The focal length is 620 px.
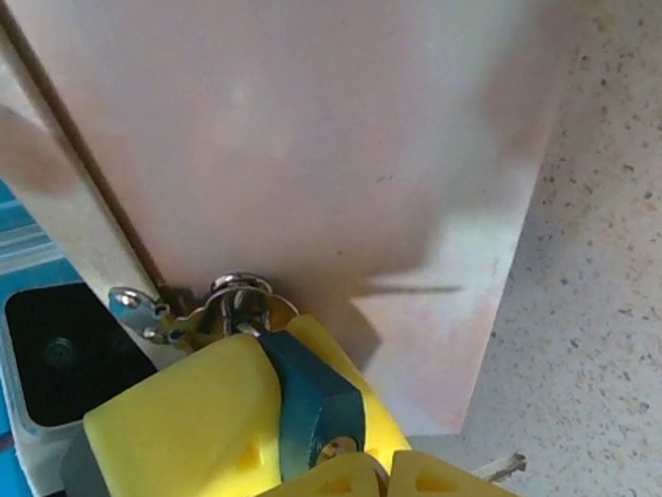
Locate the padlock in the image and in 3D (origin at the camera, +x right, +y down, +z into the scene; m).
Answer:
[234, 297], at (-0.018, 0.009, 0.117)

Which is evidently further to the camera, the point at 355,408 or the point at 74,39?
the point at 355,408

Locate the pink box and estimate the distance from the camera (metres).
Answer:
(311,63), 0.080 metres

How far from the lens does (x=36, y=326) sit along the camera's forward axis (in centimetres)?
17.5

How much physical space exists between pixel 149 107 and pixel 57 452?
12.6 centimetres

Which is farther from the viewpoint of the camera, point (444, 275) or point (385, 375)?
point (385, 375)

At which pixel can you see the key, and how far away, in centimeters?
[311, 411], 9.7 centimeters

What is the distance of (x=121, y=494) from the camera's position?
10.5cm

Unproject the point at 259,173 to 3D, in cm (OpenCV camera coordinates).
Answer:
(-1.1, -1.1, 9.5)

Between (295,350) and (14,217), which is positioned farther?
(14,217)

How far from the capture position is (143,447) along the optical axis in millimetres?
107

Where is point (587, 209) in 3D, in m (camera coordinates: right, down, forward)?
(0.089, -0.014, 0.207)

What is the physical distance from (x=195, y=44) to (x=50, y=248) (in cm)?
86.1

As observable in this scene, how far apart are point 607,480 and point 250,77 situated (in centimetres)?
23.5

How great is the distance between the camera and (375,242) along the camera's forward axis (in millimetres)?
112

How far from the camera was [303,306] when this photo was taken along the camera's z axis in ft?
0.41

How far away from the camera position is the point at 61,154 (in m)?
0.09

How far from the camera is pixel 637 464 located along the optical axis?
22.0cm

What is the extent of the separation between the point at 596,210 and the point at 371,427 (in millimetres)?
133

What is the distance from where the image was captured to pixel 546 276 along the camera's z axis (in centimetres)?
24.5
